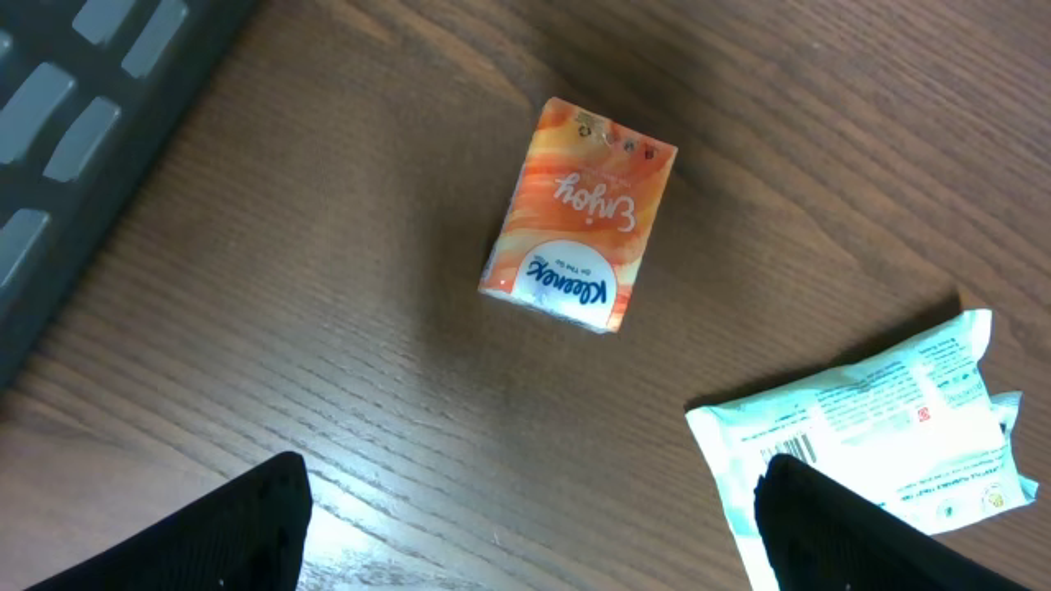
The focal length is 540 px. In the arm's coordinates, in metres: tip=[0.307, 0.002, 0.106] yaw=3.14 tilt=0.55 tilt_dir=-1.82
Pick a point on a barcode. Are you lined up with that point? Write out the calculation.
Barcode: pixel (797, 442)
Spot straight below the gripper: (480, 404)
Error right in the picture ≈ 0.122 m
Error up in the picture ≈ -0.014 m
Picture right, in the arm's axes = (cos(yaw), sin(yaw)) = (cos(3.14), sin(3.14)) = (-1.000, 0.002)
Picture up, in the arm's axes = (-sin(yaw), cos(yaw)) = (-0.002, -1.000)
Move = error right × picture right + error up × picture up = 0.122 × (-1.000, 0.002) + (-0.014) × (-0.002, -1.000) = (-0.122, 0.014) m
New position = tip + move = (0.307, 0.002) + (-0.122, 0.014) = (0.185, 0.016) m
Length of the move = √((-0.122)² + 0.014²) = 0.123 m
Lined up (within 0.02 m)? 0.123 ≥ 0.02, so no
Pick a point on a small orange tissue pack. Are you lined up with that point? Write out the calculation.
Small orange tissue pack: pixel (596, 169)
Spot straight below the gripper: (480, 404)
Error right in the picture ≈ 0.039 m
Error up in the picture ≈ 0.087 m
Picture right, in the arm's axes = (cos(yaw), sin(yaw)) = (cos(3.14), sin(3.14)) = (-1.000, 0.002)
Picture up, in the arm's axes = (-sin(yaw), cos(yaw)) = (-0.002, -1.000)
Move = error right × picture right + error up × picture up = 0.039 × (-1.000, 0.002) + 0.087 × (-0.002, -1.000) = (-0.039, -0.087) m
New position = tip + move = (0.307, 0.002) + (-0.039, -0.087) = (0.268, -0.085) m
Length of the move = √((-0.039)² + (-0.087)²) = 0.095 m
Lined up (within 0.02 m)? 0.095 ≥ 0.02, so no
